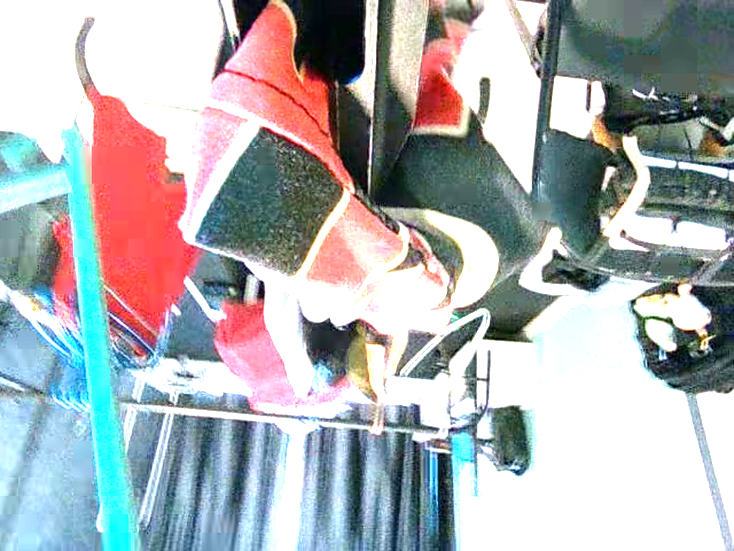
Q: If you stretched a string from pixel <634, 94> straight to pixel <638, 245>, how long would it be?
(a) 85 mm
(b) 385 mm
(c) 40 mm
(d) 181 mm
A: (b)
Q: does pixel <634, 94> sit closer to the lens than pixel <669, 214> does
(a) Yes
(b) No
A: (b)
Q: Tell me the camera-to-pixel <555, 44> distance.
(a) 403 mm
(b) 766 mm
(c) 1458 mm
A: (b)
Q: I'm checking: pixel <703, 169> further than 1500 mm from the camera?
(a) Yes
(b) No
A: (b)
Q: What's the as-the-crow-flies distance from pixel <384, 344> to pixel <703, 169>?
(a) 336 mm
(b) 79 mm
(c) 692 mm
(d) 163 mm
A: (c)
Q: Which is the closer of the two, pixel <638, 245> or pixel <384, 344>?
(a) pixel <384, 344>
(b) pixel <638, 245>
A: (b)
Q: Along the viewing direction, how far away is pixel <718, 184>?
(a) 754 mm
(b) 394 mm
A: (a)
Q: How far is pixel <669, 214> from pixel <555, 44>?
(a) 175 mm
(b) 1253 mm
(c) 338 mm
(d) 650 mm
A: (c)
